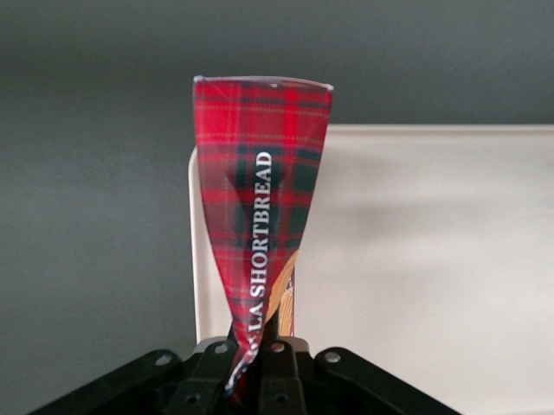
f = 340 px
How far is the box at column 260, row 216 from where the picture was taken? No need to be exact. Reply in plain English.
Depth: 10 cm.
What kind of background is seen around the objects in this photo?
The background is a plain, dark grey surface.
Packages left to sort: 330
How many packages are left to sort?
There are 330 packages left to sort.
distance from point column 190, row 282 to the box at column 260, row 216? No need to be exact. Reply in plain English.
Roughly 18 cm in a straight line.
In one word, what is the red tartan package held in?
Gripper
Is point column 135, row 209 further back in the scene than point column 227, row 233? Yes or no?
yes
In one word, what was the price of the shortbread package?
Unknown
